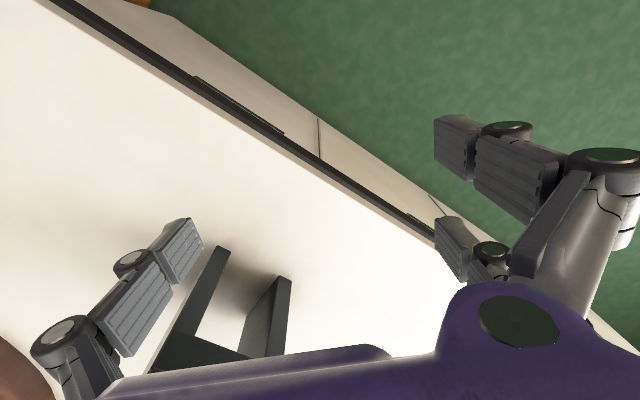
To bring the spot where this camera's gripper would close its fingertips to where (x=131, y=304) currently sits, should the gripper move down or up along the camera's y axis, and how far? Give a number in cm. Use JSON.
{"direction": "down", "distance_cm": 3.2}

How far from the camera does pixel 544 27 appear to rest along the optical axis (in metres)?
1.003

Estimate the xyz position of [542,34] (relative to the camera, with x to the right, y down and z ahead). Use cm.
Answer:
(82.6, -61.4, 101.3)

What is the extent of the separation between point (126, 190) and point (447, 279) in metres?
0.347

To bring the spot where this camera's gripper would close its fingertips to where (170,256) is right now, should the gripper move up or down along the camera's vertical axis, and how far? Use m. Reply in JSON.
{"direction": "down", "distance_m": 0.020}

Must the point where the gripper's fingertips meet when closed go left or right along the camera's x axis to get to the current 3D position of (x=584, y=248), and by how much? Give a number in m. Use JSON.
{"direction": "right", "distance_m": 0.049}

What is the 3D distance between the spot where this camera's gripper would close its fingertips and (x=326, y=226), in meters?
0.133

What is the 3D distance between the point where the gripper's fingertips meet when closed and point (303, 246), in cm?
14.9

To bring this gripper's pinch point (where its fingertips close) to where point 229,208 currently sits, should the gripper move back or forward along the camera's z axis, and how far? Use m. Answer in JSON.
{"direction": "forward", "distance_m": 0.120}

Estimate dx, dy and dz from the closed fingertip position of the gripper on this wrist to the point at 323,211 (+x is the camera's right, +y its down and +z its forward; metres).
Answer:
(0.007, 0.005, 0.123)

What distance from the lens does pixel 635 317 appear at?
5.606ft

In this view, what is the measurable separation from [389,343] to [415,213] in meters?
0.477

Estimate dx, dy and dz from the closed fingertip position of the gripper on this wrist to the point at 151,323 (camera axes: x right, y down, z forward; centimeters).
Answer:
(-6.2, 4.2, -4.0)

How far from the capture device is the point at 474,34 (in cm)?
101.0

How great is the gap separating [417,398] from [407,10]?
1213 mm

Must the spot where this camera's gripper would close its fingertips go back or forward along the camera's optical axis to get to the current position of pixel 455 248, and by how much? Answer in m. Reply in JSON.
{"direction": "back", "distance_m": 0.019}

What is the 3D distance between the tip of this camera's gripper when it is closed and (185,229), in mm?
65

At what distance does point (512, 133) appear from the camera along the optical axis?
89 millimetres

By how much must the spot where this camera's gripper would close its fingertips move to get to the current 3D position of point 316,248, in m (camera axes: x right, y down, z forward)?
(0.000, 0.045, 0.143)

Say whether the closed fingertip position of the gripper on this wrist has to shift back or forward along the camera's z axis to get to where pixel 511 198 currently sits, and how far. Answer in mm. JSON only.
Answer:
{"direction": "back", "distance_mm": 65}
